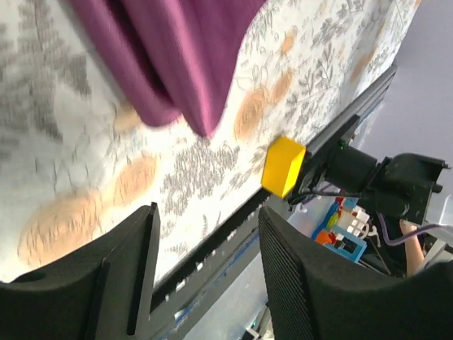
the cloth at <165, 15> horizontal side vs hand: left
the cloth at <165, 15> depth (from camera): 0.113 m
